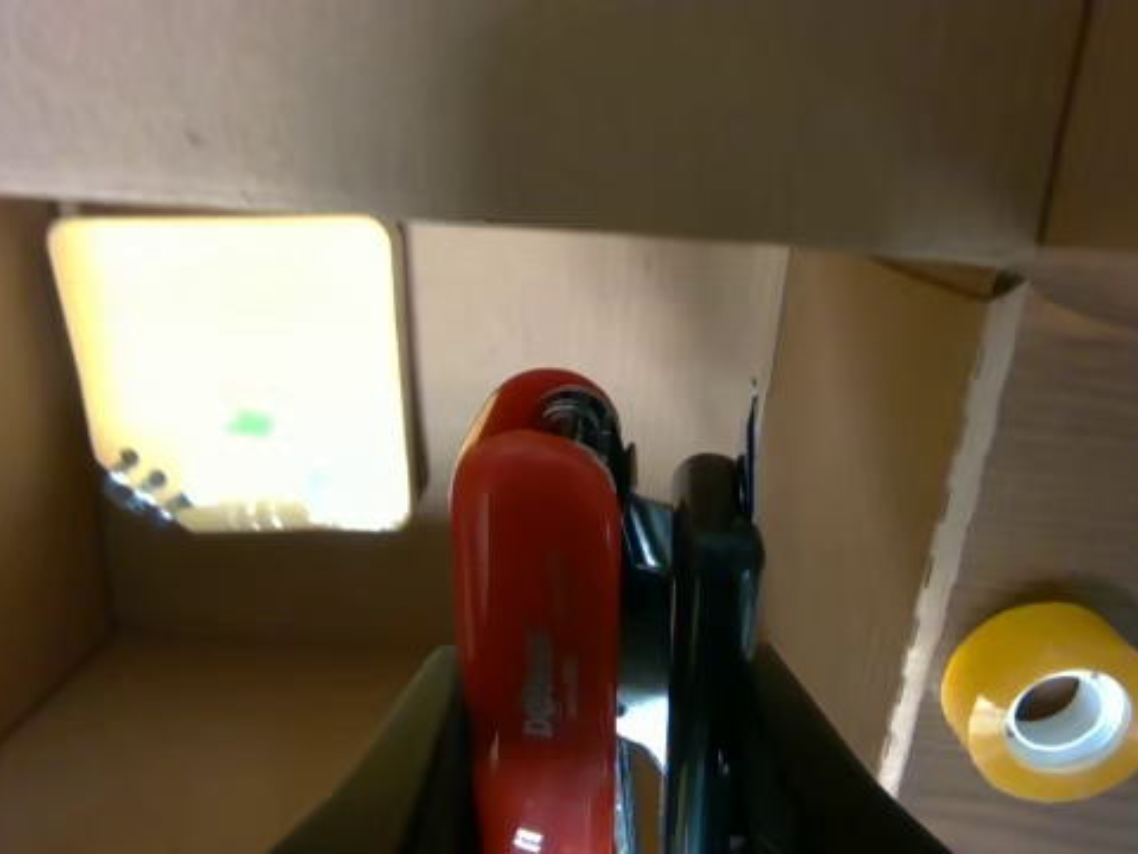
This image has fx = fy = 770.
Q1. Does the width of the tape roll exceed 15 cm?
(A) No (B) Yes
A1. A

